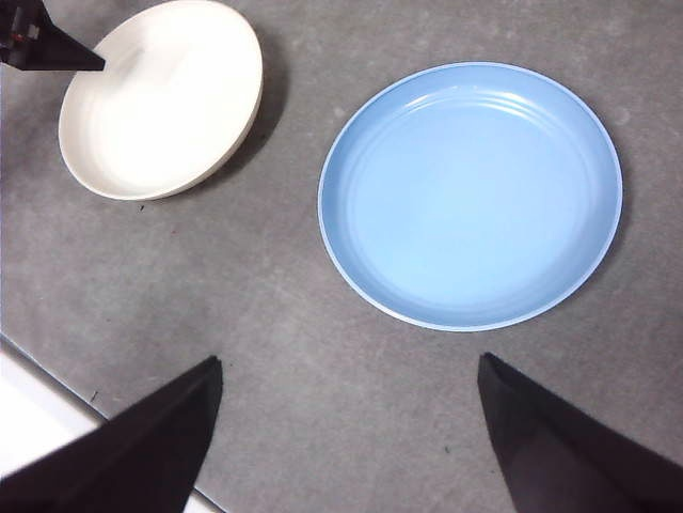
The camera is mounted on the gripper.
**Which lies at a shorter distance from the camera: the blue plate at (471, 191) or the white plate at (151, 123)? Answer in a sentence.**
In the comparison between the blue plate at (471, 191) and the white plate at (151, 123), the closer to the camera is the blue plate.

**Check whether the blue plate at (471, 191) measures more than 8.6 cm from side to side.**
yes

